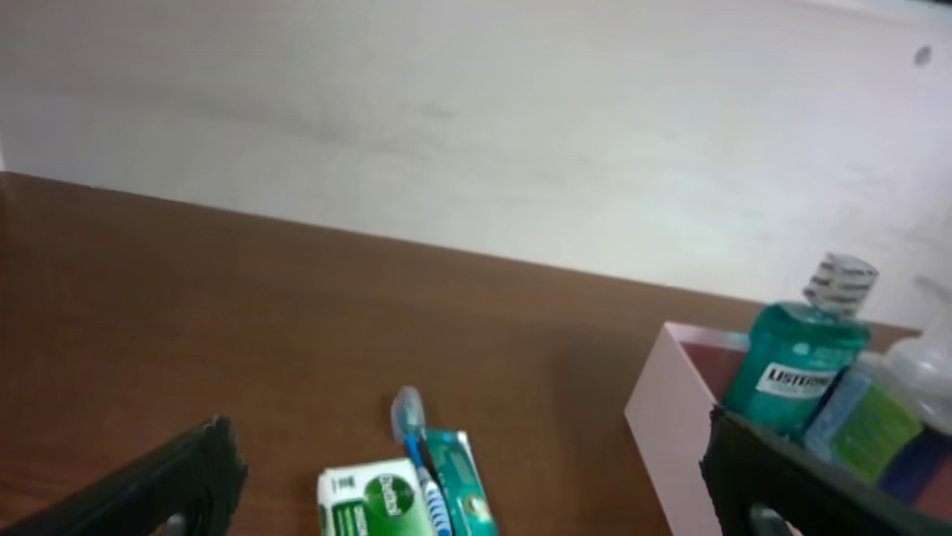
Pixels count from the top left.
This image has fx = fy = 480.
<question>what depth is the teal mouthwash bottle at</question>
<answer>Looks like 322mm.</answer>
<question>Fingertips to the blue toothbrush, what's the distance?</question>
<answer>roughly 250mm</answer>
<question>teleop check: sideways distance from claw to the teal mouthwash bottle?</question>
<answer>That's 224mm to the right.</answer>
